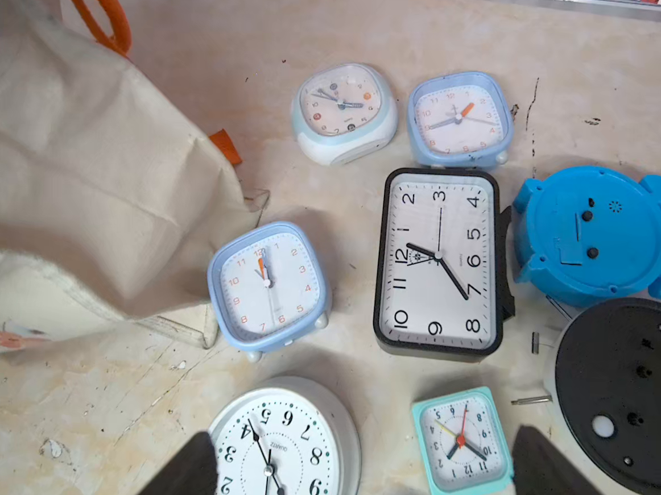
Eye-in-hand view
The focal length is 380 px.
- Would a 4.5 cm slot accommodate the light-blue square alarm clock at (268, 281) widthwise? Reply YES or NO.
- NO
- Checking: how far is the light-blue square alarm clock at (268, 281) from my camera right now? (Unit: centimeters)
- approx. 31.7 cm
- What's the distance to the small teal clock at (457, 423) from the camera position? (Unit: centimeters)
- approx. 28.1 cm
